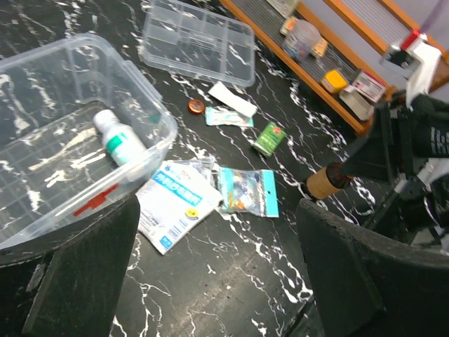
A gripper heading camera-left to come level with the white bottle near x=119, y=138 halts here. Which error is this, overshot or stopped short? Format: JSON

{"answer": "stopped short"}

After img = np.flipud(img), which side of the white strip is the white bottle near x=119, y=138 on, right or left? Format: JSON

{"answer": "left"}

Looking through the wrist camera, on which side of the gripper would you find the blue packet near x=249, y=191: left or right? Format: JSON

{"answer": "right"}

